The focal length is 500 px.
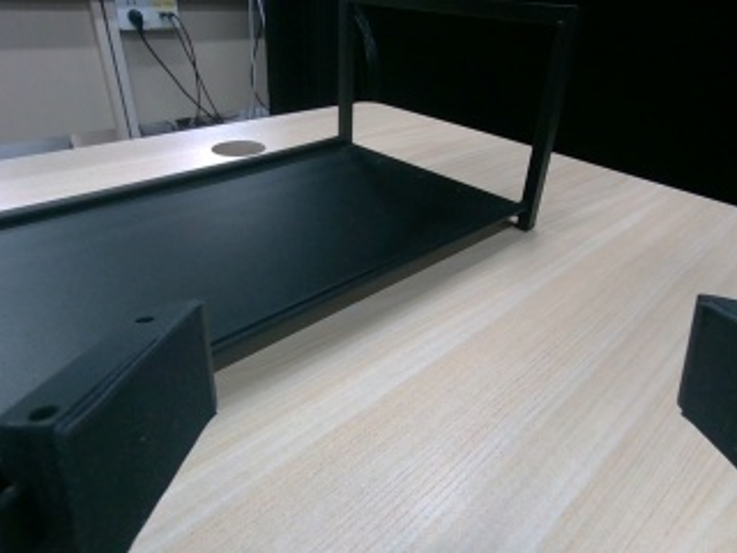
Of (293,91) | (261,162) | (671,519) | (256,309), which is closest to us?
(671,519)

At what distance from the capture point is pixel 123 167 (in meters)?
0.443

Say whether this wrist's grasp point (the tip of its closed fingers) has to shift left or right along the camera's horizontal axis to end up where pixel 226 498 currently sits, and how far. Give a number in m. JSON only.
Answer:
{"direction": "left", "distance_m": 0.065}

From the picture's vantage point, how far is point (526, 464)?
182mm

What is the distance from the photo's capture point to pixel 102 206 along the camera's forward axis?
13.61 inches

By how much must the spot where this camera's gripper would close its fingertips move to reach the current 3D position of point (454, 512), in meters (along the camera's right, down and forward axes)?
(0.011, 0.071, 0.053)

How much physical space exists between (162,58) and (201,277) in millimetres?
1519

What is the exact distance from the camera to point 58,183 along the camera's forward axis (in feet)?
1.341

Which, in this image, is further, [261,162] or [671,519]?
[261,162]

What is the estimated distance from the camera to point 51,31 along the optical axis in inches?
53.08

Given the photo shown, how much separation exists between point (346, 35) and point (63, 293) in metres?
0.293

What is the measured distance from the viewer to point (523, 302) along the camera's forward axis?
10.78 inches

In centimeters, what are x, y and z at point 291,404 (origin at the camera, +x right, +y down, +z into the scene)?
(-3.1, 5.2, 20.7)

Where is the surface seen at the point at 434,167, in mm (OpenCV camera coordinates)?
(62, -102, 465)

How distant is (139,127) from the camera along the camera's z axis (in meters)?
1.583

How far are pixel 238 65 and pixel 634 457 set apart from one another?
1780 mm

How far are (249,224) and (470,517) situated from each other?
230 millimetres

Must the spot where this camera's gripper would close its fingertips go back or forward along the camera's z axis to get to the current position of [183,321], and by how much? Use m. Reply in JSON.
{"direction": "back", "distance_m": 0.026}

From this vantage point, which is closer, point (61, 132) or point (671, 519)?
point (671, 519)

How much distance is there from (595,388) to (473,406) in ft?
0.191

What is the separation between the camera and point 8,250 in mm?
293

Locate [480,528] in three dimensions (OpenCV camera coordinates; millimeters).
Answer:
(36, 82, 160)

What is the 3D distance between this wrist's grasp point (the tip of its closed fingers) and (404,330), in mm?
139

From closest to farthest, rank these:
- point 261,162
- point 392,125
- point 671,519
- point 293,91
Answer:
1. point 671,519
2. point 261,162
3. point 392,125
4. point 293,91

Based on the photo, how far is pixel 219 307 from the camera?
251 mm

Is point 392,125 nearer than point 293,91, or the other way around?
point 392,125

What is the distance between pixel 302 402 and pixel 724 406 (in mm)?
159
